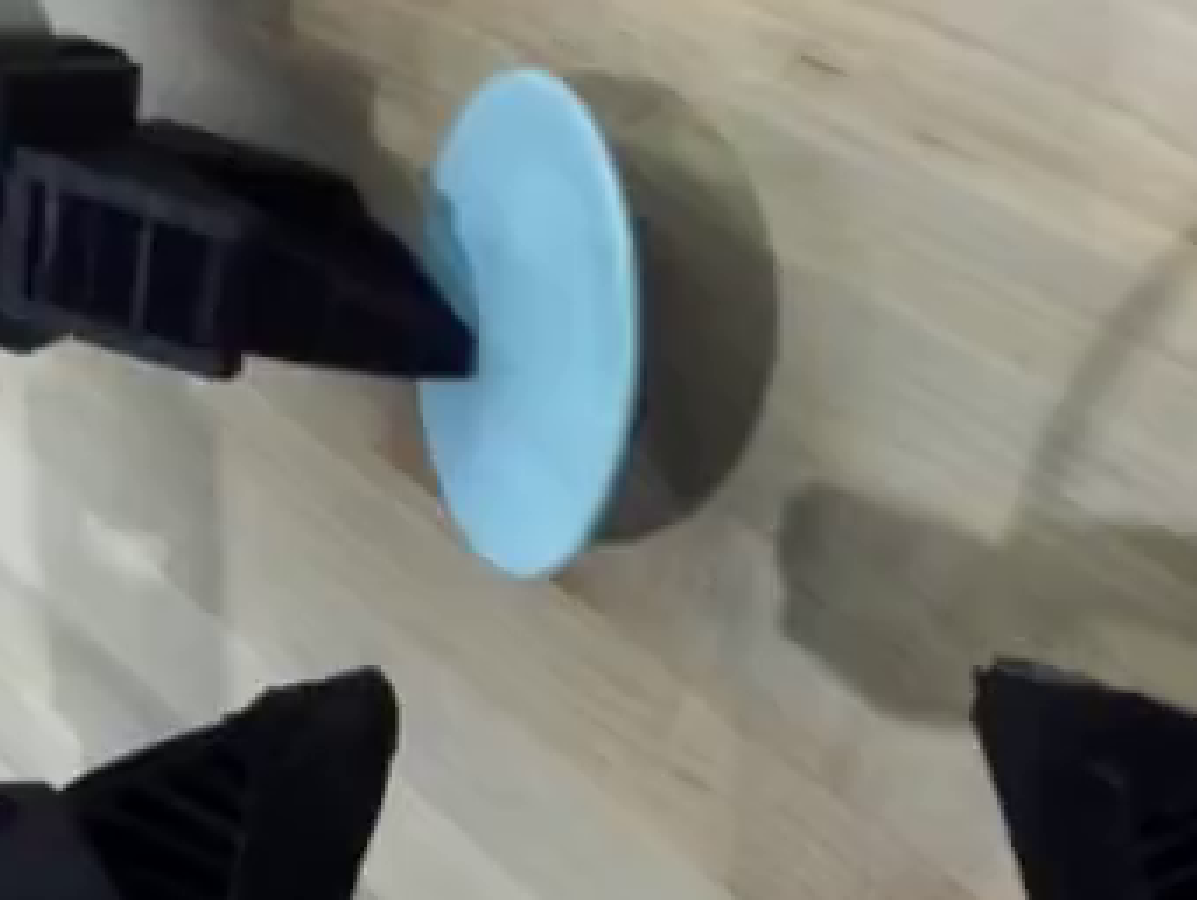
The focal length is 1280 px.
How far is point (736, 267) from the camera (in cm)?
29.7
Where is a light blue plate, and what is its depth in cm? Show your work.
Pixel: (533, 250)
Opposite edges: (530, 71), (530, 576)
Size in the image = 576 - 71 = 505 px
Physical size ~ 11.3 cm
Depth = focal length * physical size / size in the image = 1280 * 11.3 / 505 = 28.6 cm
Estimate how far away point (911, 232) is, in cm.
27.4
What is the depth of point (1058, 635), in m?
0.28
